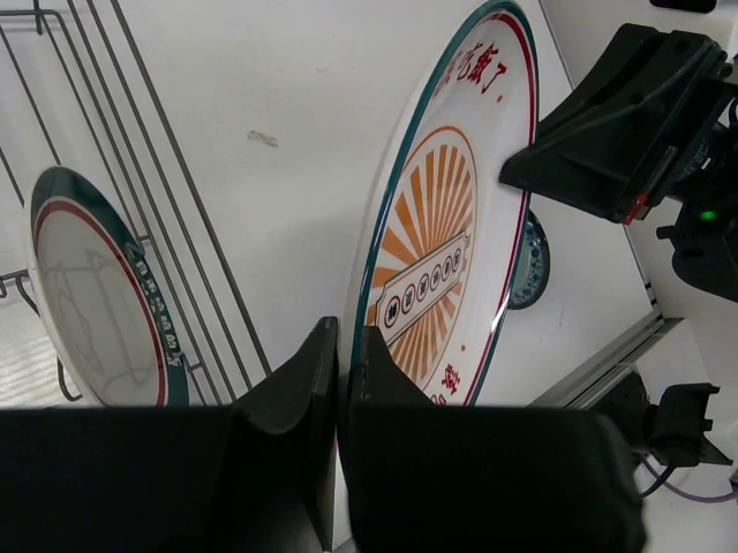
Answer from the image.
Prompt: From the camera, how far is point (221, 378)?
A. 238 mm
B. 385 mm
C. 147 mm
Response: B.

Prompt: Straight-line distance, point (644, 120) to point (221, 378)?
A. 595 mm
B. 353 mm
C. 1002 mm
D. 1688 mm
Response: B.

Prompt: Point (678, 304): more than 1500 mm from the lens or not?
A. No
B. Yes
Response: A.

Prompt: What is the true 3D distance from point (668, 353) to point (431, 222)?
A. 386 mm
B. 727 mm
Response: B.

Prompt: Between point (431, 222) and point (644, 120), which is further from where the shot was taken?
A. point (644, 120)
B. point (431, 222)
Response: A.

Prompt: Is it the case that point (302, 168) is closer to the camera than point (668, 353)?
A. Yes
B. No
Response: A.

